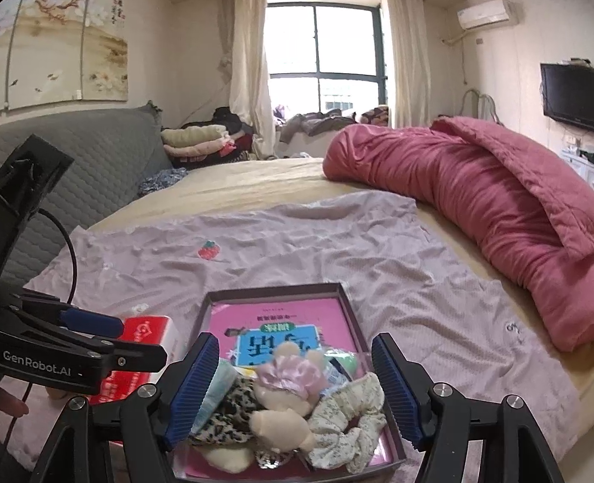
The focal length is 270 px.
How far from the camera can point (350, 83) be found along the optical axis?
3.259 metres

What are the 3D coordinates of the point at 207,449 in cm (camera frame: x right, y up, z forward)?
(-8.2, -18.3, 17.3)

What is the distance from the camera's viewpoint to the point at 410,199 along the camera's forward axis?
78.1 centimetres

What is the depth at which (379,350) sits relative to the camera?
0.337 ft

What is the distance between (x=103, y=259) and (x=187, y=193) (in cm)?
62.7

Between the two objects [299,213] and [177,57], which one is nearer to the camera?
[299,213]

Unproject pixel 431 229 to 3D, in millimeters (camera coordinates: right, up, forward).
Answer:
(381, 40, 688)

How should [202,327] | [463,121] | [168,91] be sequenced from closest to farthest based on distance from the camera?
[202,327] < [463,121] < [168,91]

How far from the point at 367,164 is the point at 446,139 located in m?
0.352

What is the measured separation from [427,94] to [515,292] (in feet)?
10.322

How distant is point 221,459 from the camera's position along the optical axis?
0.165 m

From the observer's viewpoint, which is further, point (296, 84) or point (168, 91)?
point (296, 84)

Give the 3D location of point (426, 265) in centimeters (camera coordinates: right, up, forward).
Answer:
(25.8, -4.4, 48.5)

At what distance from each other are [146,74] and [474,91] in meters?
3.552

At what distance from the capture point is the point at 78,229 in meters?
0.777

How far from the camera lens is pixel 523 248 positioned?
371 mm

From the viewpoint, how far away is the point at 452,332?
31.7 centimetres

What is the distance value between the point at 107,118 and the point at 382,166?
4.974ft

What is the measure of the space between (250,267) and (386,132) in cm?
90.6

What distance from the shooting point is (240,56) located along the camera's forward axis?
229.9cm

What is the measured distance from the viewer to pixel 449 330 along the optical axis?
32.2cm

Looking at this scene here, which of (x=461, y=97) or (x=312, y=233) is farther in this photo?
(x=461, y=97)

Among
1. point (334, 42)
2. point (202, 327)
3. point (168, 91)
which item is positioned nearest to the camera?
point (202, 327)
